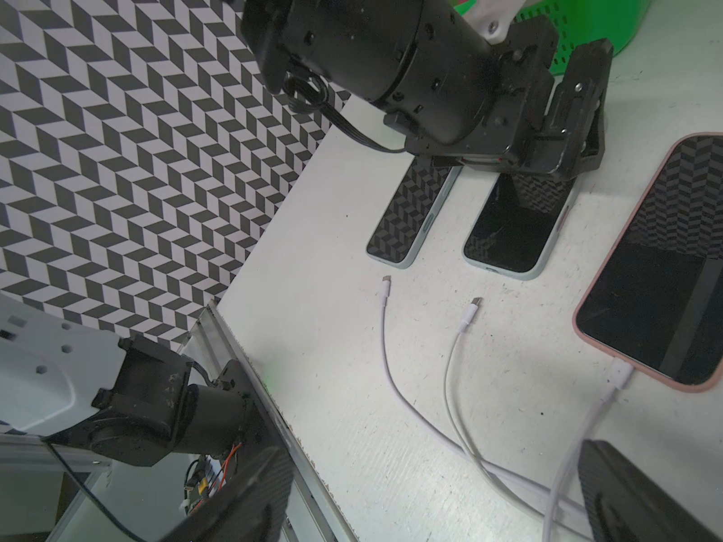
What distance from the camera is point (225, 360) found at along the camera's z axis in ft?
1.529

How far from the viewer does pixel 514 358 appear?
20.0 cm

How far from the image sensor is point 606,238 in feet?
0.620

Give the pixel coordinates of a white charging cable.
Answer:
(620,371)

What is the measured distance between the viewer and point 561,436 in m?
0.164

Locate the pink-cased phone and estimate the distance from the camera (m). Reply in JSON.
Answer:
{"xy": [697, 263], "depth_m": 0.145}

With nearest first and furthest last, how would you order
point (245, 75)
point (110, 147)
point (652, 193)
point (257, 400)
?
point (652, 193) < point (257, 400) < point (110, 147) < point (245, 75)

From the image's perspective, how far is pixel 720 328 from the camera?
0.428 ft

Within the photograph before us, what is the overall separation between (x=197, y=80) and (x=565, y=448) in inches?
24.79

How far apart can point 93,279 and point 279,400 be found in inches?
15.25

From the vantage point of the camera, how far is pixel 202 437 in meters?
0.318

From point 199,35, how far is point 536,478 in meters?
0.661

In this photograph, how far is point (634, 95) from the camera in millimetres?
213

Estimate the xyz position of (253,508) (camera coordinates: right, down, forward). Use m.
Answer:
(-0.025, 0.052, 0.073)

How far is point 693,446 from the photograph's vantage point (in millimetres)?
125

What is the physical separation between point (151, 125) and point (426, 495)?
57.6 centimetres

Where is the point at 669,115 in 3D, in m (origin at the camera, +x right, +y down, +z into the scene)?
(0.220, -0.104, 0.189)

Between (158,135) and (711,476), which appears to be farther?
(158,135)

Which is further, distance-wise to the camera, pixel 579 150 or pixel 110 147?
pixel 110 147
